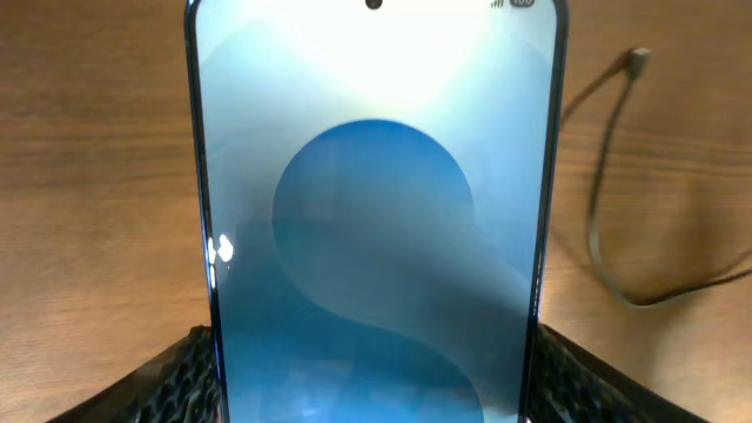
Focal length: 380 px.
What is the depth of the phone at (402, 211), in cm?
8.1
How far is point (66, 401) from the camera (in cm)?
18.8
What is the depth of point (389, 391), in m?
0.088
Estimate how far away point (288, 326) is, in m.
0.084
